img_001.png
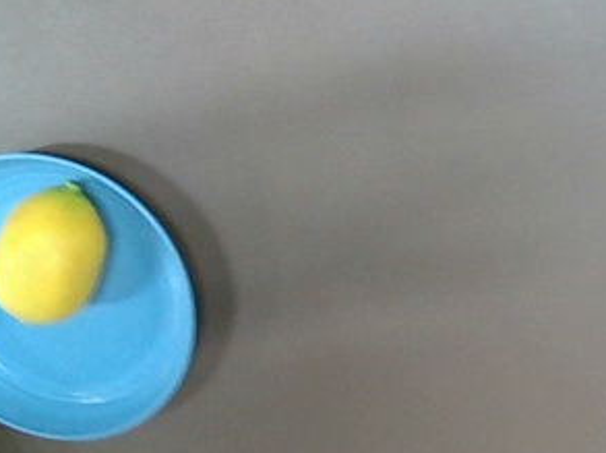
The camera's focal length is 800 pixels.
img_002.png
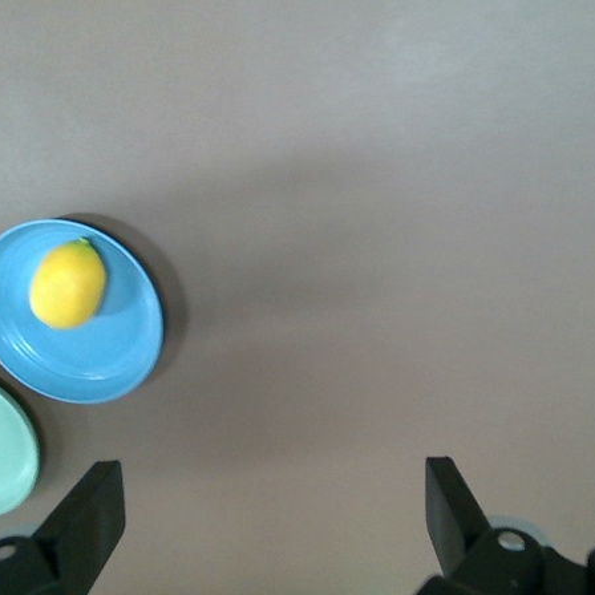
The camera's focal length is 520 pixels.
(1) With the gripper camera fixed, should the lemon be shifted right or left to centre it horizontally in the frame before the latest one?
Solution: Right
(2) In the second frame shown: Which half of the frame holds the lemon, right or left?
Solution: Left
